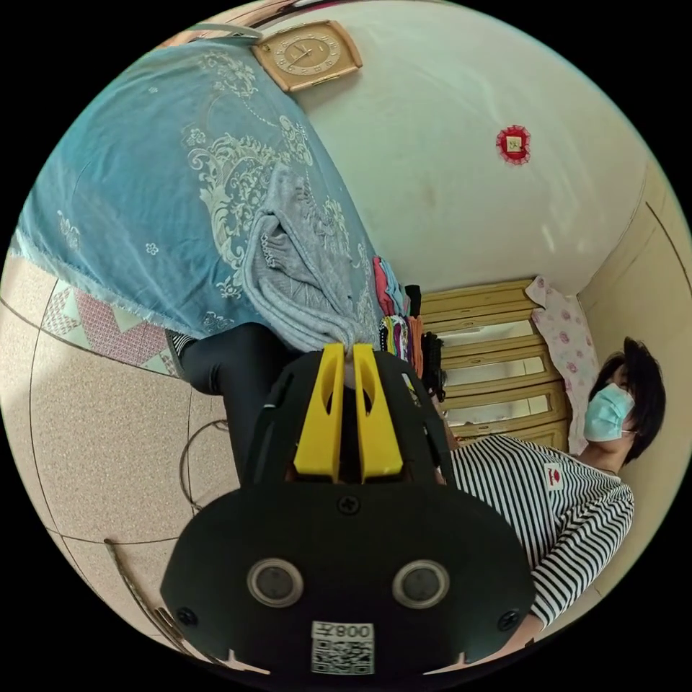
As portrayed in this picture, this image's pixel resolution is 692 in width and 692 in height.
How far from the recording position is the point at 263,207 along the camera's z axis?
0.340 meters

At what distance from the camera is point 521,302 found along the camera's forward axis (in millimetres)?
1633

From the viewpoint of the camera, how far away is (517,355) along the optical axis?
157.5 centimetres

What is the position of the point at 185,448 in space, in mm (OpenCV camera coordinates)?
(-632, 378, 569)

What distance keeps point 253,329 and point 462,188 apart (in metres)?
1.516

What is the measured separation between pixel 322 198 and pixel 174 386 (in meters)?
0.935

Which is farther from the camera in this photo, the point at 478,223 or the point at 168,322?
the point at 478,223

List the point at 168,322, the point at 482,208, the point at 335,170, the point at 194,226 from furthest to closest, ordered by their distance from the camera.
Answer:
the point at 482,208
the point at 335,170
the point at 168,322
the point at 194,226

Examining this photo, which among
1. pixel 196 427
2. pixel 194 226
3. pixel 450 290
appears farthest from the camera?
pixel 450 290

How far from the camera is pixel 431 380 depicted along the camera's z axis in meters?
1.419

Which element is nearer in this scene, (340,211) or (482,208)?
(340,211)

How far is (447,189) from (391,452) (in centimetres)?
156.4

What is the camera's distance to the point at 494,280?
1.833 metres

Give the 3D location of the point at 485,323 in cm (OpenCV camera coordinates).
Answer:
(138.9, -28.0, 177.0)

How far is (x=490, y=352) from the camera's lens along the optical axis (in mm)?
1706

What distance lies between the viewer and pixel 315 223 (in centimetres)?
57.3

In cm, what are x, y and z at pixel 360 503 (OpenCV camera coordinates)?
(0.3, 4.3, 4.8)

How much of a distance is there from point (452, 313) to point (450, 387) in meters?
0.767

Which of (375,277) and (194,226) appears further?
(375,277)

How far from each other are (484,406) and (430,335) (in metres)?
0.905

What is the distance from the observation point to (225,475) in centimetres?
70.1

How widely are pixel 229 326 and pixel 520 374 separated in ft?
7.398

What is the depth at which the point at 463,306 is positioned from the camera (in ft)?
6.244
